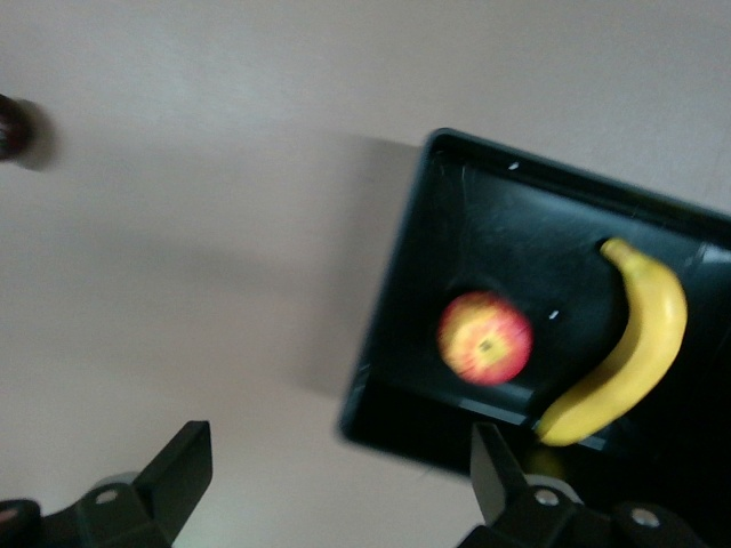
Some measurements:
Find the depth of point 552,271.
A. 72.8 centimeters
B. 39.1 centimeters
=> B
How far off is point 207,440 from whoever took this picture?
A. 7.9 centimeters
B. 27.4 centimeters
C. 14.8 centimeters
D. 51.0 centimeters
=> C
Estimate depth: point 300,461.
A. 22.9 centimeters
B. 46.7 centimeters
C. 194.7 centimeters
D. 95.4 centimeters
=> B
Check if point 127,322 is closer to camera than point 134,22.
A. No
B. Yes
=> A
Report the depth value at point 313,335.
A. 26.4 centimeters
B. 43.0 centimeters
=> B
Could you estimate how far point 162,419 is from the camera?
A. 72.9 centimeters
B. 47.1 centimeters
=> B
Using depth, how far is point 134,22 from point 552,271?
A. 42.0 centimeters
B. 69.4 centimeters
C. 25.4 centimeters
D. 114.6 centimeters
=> A
